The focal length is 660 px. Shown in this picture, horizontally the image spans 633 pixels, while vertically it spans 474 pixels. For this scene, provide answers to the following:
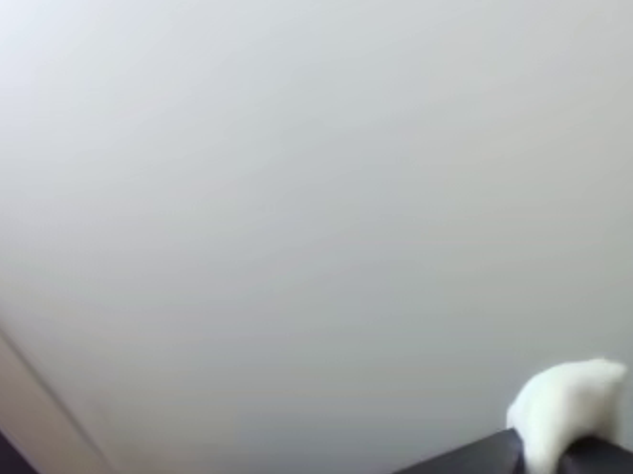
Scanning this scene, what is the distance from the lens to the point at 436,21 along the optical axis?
17.13 inches

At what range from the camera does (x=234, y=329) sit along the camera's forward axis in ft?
2.469

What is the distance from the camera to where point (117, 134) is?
669 millimetres

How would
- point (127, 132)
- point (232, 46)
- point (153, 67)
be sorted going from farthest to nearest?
point (127, 132)
point (153, 67)
point (232, 46)

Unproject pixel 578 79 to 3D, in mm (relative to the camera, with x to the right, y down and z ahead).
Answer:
(170, -108, 406)

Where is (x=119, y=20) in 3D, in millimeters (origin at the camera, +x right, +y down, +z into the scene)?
(-199, -199, 584)

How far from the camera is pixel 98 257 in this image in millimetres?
816

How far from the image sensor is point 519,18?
1.327ft

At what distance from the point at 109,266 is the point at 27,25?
311 millimetres

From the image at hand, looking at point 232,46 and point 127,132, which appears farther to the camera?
point 127,132

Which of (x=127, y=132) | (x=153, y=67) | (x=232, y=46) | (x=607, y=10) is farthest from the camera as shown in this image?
(x=127, y=132)

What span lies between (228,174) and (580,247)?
32.6 centimetres

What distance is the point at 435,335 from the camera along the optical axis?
603mm

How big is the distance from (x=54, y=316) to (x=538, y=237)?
784 mm

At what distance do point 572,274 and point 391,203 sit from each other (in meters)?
0.160

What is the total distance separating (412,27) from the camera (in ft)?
1.467

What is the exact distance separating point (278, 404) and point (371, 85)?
451 millimetres

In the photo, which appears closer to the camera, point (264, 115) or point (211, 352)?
point (264, 115)

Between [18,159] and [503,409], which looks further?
[18,159]

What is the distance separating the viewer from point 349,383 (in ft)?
2.318

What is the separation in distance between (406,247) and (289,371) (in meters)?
0.258

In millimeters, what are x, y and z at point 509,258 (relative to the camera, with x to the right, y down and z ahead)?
(156, 18, 516)

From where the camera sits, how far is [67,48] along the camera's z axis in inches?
25.28
